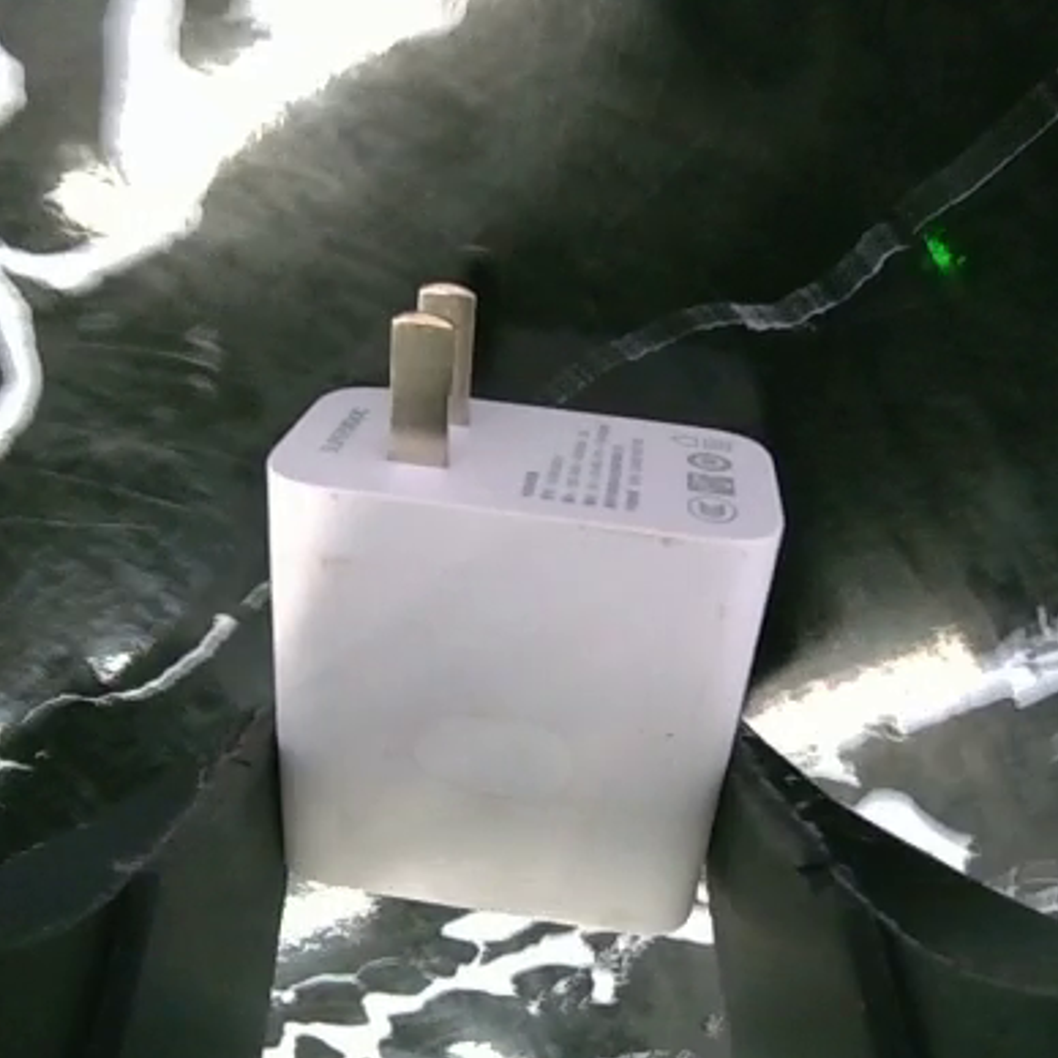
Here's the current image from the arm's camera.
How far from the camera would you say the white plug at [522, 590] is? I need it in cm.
11 cm
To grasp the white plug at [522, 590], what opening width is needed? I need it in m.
0.05 m
